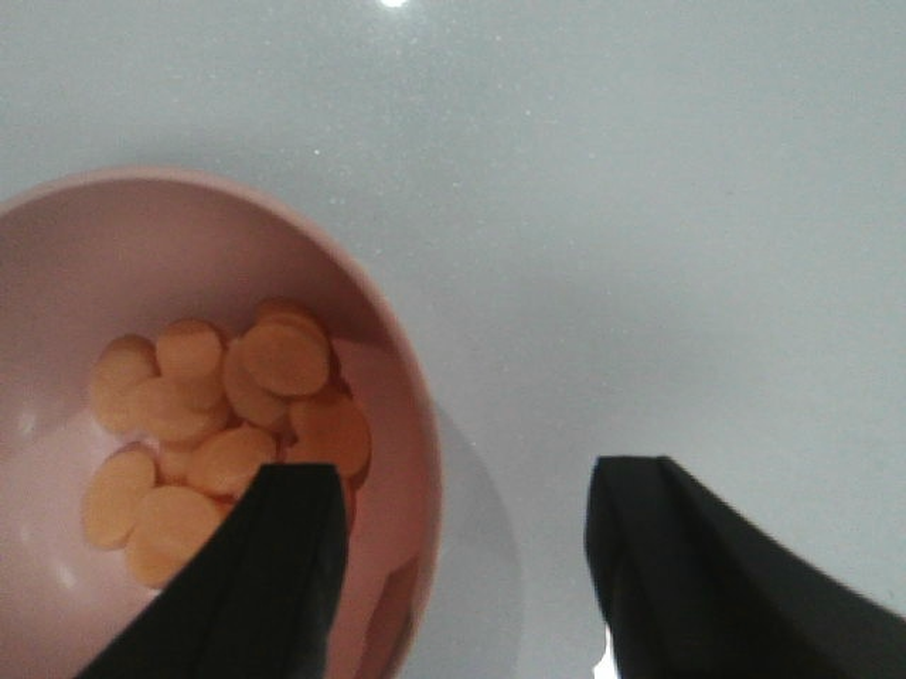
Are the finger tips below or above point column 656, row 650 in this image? The finger tips appear above point column 656, row 650 in the image.
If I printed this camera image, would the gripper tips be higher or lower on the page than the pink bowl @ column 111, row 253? In the camera image, the gripper tips appear lower than the pink bowl @ column 111, row 253.
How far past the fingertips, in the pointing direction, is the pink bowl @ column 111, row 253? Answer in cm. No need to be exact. 7 cm from the fingertips.
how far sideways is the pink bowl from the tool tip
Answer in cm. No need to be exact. Looks like 9 cm to the left.
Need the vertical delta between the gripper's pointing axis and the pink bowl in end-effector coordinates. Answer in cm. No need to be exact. Looks like 3 cm up.
